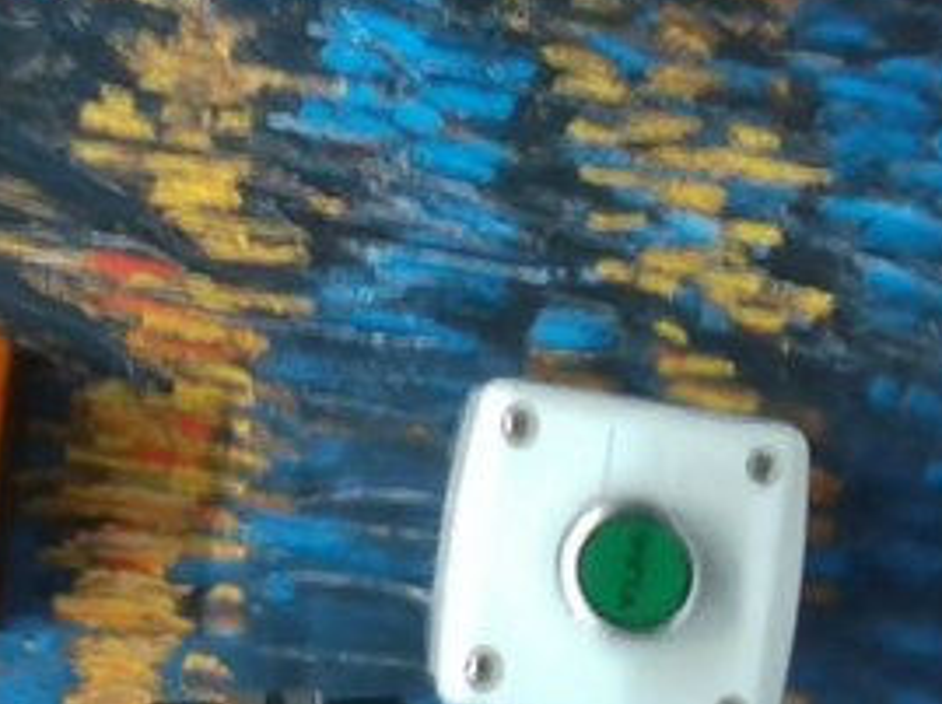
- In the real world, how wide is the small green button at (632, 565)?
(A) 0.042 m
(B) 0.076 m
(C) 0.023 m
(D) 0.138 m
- C
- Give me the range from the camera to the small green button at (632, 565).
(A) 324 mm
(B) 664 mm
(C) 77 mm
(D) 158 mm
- A
